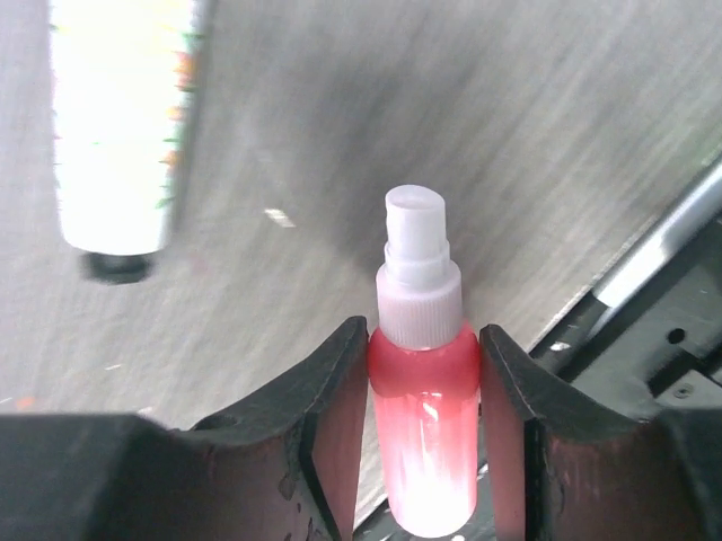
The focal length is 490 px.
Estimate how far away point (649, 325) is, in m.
0.157
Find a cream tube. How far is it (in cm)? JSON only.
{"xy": [123, 44], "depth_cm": 12.0}
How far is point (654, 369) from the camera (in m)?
0.166
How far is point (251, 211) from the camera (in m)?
0.154
